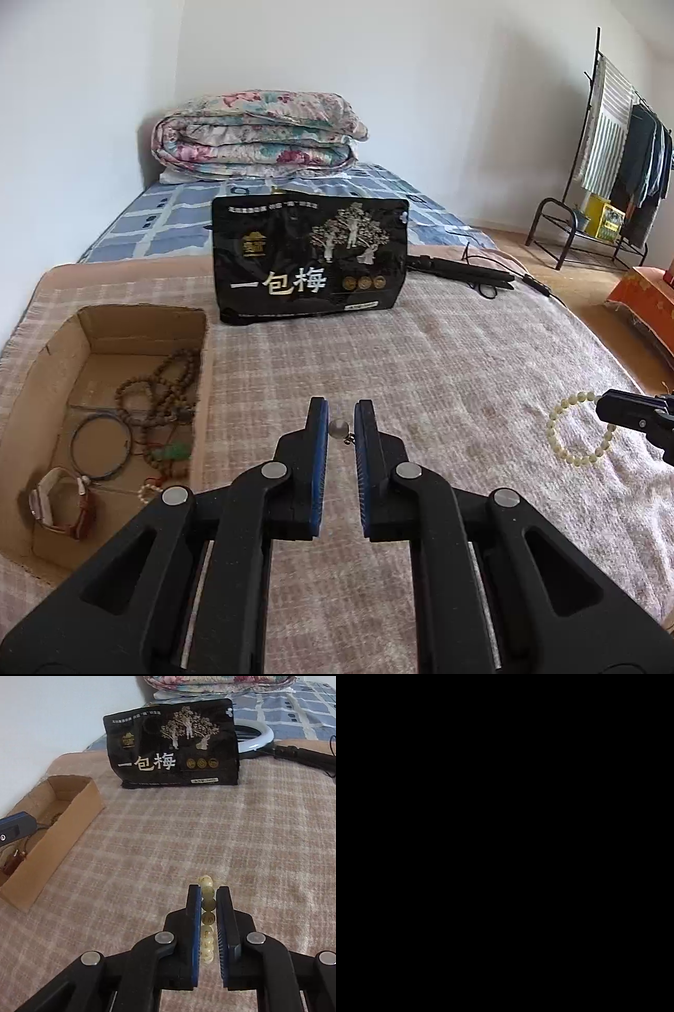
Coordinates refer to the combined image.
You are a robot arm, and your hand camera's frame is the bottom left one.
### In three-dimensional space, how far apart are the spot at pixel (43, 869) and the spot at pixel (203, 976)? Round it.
27 cm

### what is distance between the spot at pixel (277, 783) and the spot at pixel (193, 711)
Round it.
19 cm

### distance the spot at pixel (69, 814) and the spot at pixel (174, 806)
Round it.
17 cm

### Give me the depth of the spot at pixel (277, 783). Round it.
36 cm

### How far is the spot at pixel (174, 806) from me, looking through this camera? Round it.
39 cm

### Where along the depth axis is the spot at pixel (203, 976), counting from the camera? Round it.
20 cm

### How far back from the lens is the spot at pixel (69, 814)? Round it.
36 cm

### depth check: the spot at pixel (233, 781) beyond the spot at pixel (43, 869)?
Yes

